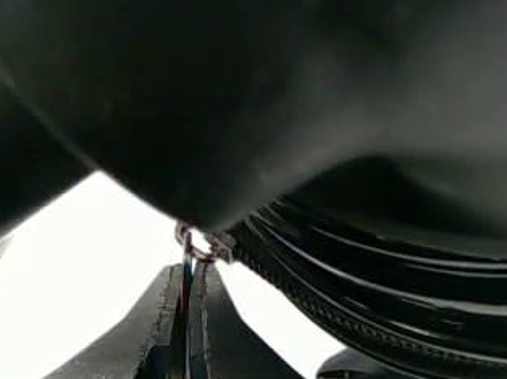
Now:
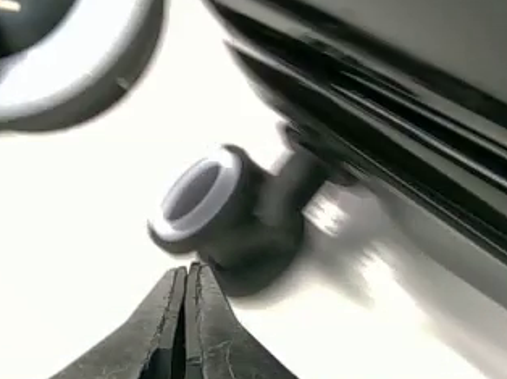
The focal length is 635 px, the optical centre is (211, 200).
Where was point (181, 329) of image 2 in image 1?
on the gripper
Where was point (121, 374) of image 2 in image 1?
on the gripper
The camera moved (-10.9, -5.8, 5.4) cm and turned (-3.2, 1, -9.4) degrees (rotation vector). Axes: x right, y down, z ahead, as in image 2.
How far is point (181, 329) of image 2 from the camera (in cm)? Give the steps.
Same point in image 1: it moves with the camera, so can't triangulate
Depth by eye ≈ 10.4 cm
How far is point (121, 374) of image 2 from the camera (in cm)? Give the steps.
Same point in image 1: it moves with the camera, so can't triangulate
Depth by eye ≈ 8.3 cm
